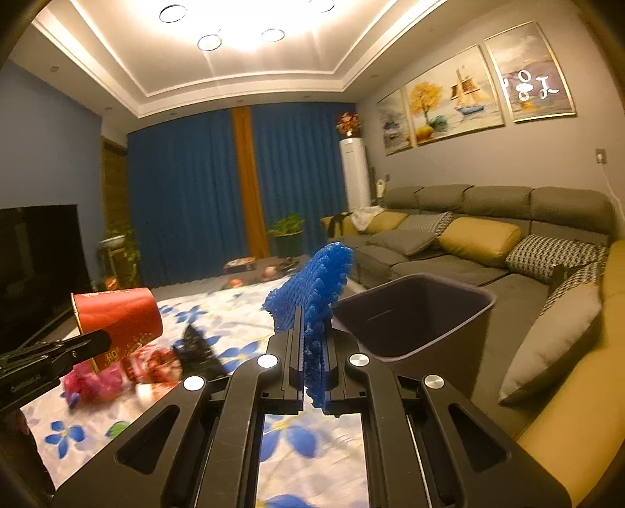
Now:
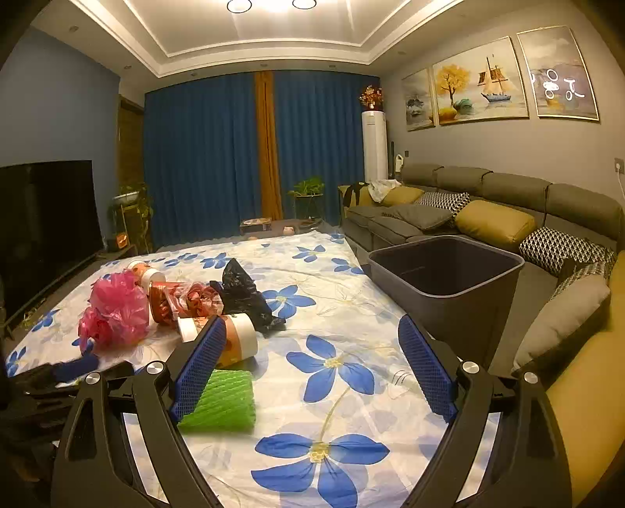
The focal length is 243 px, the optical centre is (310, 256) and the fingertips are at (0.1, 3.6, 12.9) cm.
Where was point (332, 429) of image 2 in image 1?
[270, 488]
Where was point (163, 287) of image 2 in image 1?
[129, 352]
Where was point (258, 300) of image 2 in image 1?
[214, 364]
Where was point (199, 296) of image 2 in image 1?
[157, 364]
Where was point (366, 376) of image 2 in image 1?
[309, 439]
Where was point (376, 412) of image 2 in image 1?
[314, 475]
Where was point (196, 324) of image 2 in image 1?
[153, 391]
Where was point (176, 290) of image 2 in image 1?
[141, 354]
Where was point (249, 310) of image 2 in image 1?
[205, 373]
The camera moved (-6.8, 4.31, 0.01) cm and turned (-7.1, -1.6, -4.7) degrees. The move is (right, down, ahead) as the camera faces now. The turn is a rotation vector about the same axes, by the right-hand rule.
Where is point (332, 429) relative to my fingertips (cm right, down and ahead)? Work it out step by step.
Same point in image 1: (270, 488)
Lens distortion: too large to triangulate
Depth: about 16.8 cm
Right of the camera: about 1.8 cm
Down from the camera: about 14.8 cm
From the fingertips = (right, down, depth) - fingertips = (1.8, 14.8, 16.8) - (0.1, 3.6, 12.9) = (1.7, 11.2, 3.9) cm
If I closed now, would that point be between the fingertips? no
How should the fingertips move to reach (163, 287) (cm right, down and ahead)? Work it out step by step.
Same point in image 1: (129, 352)
Lens distortion: too large to triangulate
Depth: about 29.1 cm
Right of the camera: about -20.6 cm
Down from the camera: about 4.4 cm
From the fingertips = (right, down, depth) - fingertips = (-20.6, 4.4, 29.1) - (0.1, 3.6, 12.9) = (-20.7, 0.8, 16.2) cm
If I closed now, would that point be between the fingertips? no
